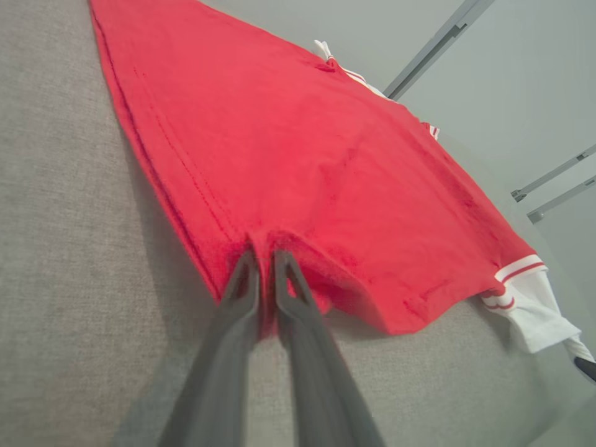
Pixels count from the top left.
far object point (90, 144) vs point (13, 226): point (90, 144)
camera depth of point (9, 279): 9.7 cm
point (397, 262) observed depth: 22.9 cm
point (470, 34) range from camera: 79.6 cm
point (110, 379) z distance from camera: 10.3 cm
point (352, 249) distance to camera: 20.5 cm
